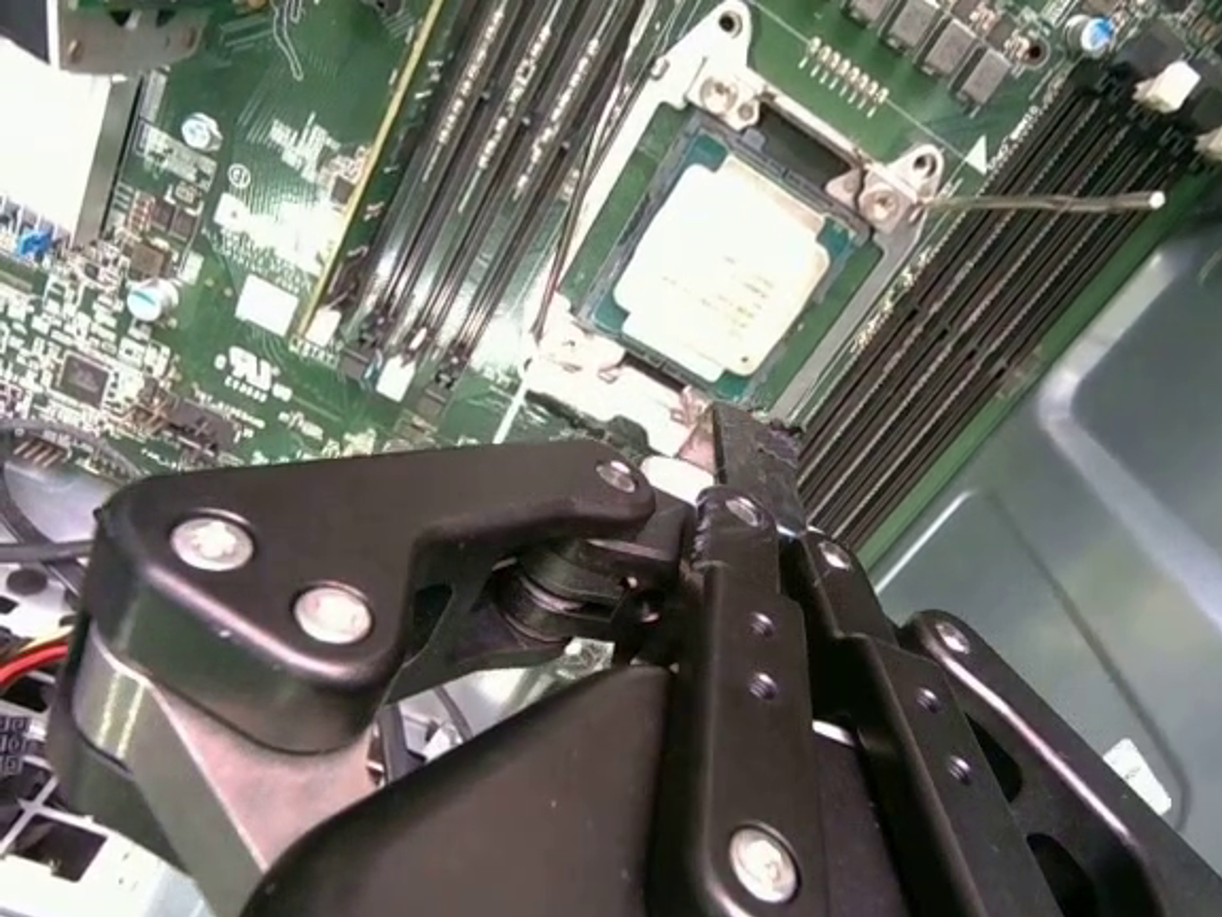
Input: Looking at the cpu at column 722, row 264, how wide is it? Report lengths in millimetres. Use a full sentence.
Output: In reality, the cpu at column 722, row 264 is 43 millimetres wide.
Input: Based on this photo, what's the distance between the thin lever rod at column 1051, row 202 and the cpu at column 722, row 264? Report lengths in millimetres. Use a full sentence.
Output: Going straight from the thin lever rod at column 1051, row 202 to the cpu at column 722, row 264 covers 79 millimetres.
